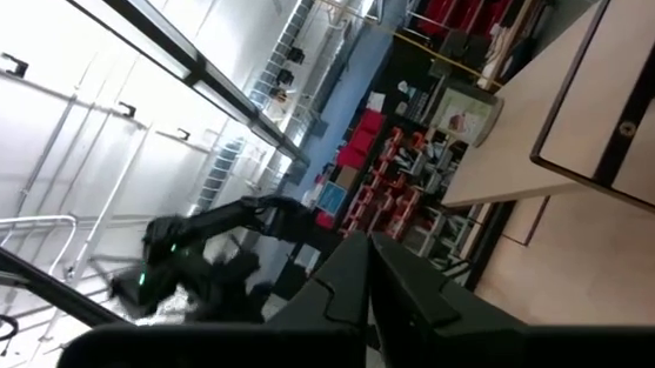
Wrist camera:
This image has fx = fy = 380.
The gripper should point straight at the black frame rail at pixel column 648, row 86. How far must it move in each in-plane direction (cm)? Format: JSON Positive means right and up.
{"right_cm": 17.3, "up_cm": 3.2}
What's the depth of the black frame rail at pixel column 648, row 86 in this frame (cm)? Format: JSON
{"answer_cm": 21.6}
